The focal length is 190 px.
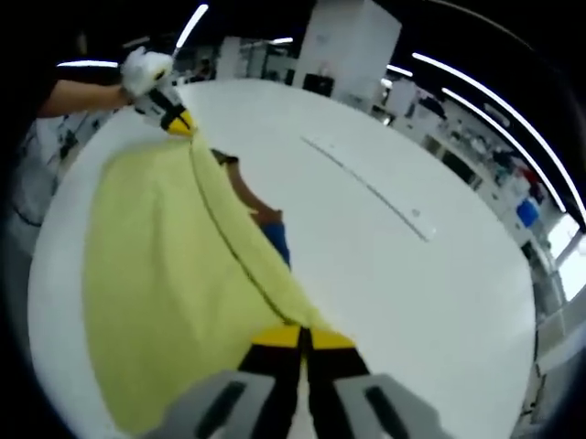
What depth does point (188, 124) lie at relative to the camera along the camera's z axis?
0.808 feet

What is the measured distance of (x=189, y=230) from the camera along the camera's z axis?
15.1cm

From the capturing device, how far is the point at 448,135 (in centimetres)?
301.4

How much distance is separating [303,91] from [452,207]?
41.95 inches

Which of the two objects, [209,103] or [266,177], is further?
[209,103]

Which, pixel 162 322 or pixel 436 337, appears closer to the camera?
pixel 162 322

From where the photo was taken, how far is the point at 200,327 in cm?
10.4

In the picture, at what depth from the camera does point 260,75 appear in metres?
3.904

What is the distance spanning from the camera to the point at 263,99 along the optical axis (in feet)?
1.928

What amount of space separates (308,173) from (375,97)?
2427mm

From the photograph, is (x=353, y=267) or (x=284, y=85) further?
(x=284, y=85)

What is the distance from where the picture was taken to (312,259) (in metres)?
0.169

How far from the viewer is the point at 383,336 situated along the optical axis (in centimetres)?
13.3

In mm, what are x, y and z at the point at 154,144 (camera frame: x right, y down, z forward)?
(-268, -169, 246)

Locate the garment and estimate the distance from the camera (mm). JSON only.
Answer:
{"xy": [155, 273], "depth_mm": 117}

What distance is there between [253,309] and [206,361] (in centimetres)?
5.0

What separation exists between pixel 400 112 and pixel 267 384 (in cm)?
244.8

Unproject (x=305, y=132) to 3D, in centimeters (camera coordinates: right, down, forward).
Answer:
(1.0, -23.3, 38.2)
